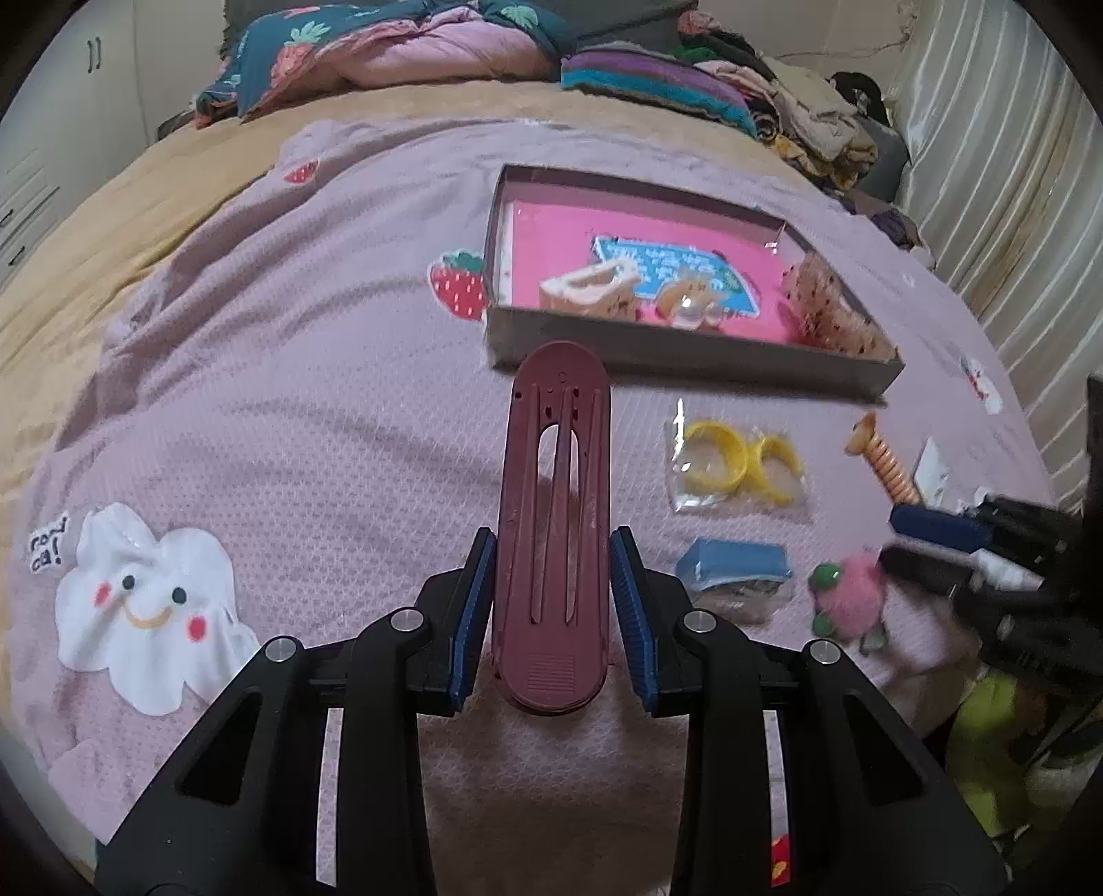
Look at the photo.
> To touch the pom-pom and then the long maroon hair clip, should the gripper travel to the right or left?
left
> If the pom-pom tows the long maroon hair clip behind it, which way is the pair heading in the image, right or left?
right
